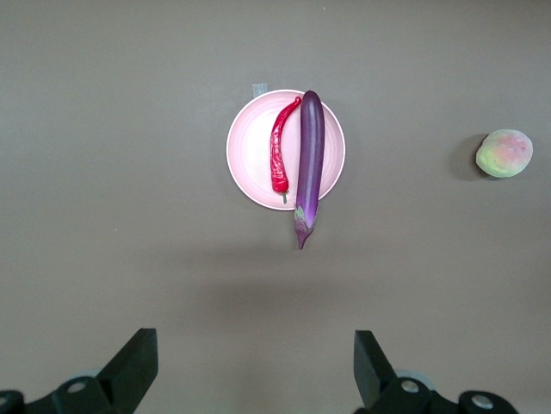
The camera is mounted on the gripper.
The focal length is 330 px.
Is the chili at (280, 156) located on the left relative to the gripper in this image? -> no
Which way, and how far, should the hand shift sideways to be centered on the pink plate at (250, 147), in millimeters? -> left: 38 mm
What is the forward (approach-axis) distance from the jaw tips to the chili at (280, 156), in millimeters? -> 399 mm
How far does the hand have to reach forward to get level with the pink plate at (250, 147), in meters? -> 0.41 m
